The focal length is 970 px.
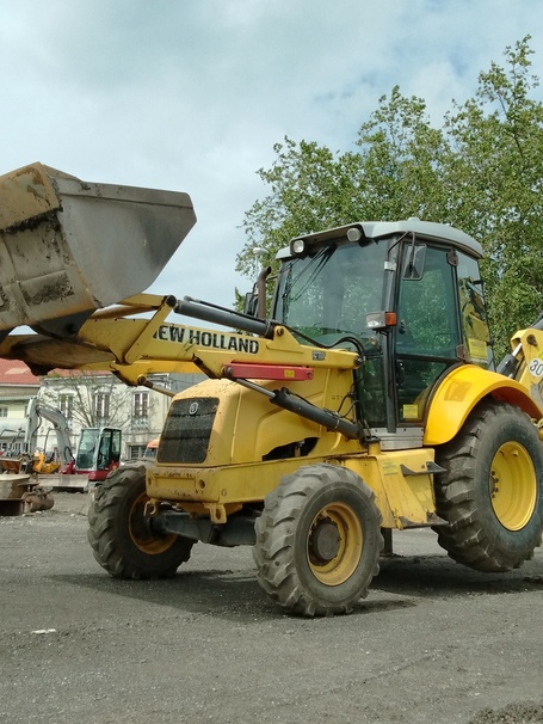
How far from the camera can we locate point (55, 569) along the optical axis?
9765 millimetres

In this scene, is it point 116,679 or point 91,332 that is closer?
point 116,679

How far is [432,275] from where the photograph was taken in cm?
844

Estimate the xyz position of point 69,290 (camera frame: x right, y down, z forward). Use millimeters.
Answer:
(-1250, -444, 6057)

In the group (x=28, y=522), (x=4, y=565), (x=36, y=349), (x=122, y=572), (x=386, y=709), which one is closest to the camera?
(x=386, y=709)

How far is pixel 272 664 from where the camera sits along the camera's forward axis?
541 cm

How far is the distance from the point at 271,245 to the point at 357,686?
27.6 m

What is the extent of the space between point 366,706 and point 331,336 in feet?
13.3

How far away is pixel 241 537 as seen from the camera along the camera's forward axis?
24.5ft

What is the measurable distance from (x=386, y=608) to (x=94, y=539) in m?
2.63

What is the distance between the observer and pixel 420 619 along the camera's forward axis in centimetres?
682

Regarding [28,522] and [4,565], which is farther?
[28,522]

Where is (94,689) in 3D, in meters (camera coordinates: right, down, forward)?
(-0.86, 1.59, 4.88)

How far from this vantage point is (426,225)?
8.32 m

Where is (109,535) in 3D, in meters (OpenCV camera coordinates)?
(-1.37, 1.46, 8.36)

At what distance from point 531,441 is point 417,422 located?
1156mm

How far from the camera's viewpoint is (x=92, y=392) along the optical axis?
62621 millimetres

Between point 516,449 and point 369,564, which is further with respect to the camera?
point 516,449

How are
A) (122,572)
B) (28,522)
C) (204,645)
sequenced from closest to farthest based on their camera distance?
1. (204,645)
2. (122,572)
3. (28,522)

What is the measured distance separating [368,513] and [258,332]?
1550mm

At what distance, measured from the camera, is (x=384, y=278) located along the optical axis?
8.03 metres

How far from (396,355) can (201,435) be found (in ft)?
5.76

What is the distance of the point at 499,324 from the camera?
2772 cm
